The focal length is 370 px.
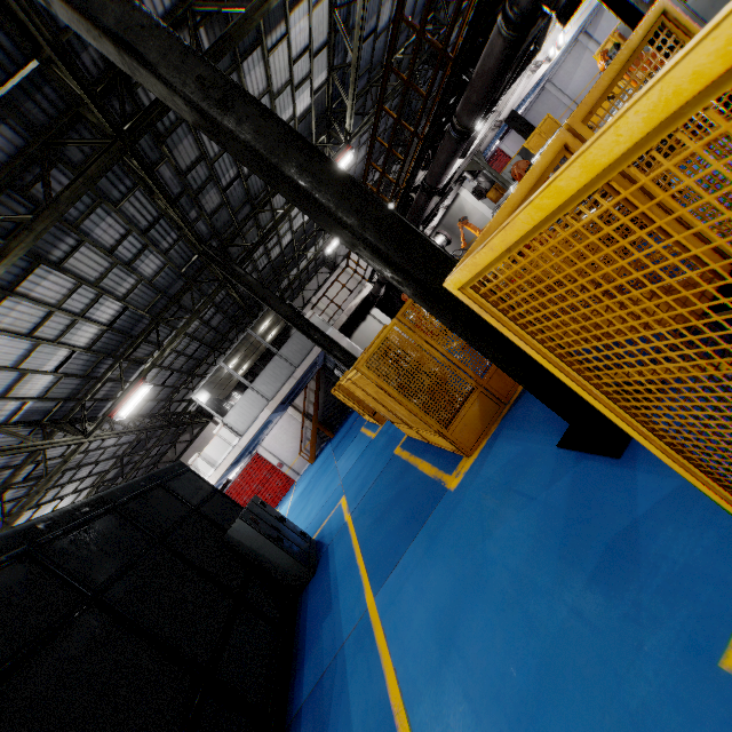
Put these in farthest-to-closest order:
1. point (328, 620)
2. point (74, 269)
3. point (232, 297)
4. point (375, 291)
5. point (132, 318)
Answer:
point (232, 297), point (375, 291), point (132, 318), point (74, 269), point (328, 620)

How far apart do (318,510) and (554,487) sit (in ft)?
35.7

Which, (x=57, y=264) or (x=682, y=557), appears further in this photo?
(x=57, y=264)

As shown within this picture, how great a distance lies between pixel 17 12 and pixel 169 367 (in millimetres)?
15172

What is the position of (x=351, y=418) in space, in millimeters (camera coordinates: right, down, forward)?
(-959, 3492, 24562)

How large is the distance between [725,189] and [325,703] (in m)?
6.07

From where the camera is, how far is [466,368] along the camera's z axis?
5773mm

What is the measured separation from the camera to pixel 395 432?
11000 mm

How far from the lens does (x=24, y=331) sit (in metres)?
9.05

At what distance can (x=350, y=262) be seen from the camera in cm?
3067

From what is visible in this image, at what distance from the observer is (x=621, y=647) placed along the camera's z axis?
2.22 metres

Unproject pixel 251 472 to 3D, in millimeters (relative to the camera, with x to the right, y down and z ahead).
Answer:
(-8818, 8204, 28078)

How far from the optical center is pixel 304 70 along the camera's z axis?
11.6m

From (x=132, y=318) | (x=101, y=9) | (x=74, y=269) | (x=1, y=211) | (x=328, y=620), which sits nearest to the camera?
(x=101, y=9)

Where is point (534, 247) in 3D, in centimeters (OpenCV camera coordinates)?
(79, -55, 171)

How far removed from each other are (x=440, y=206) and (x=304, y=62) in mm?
7724

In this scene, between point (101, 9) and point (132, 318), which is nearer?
point (101, 9)

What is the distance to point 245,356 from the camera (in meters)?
20.1

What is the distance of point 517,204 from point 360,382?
527cm

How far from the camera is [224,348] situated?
21.3 m

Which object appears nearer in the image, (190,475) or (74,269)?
(74,269)

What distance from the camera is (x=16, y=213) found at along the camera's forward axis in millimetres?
7039

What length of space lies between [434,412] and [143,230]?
9.70 m
